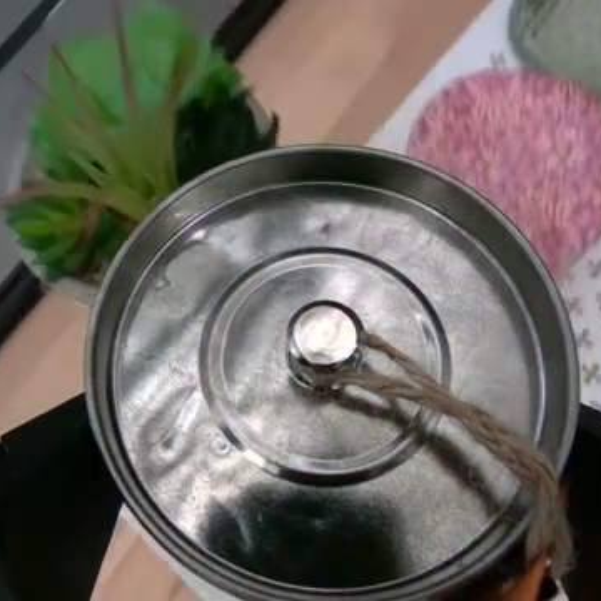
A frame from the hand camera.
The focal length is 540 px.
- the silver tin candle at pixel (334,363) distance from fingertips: 3.0 cm
